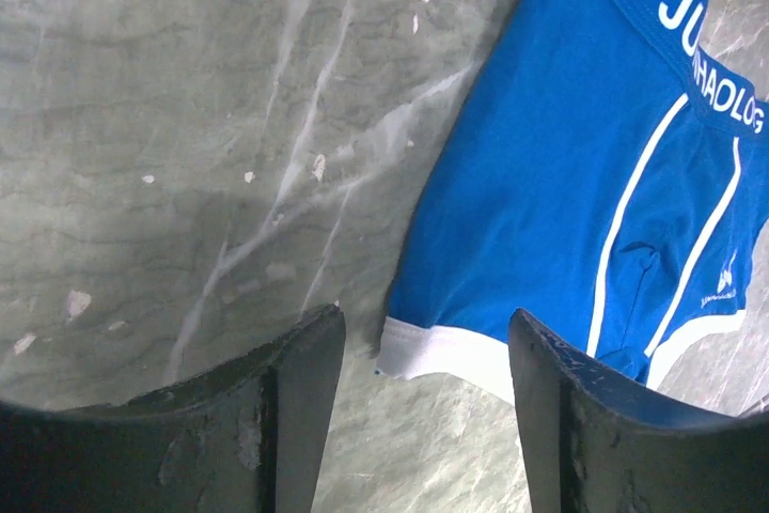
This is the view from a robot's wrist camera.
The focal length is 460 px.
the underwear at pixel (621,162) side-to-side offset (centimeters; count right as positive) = 8.5
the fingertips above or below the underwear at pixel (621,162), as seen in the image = below
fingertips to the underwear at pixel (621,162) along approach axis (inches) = 3.3
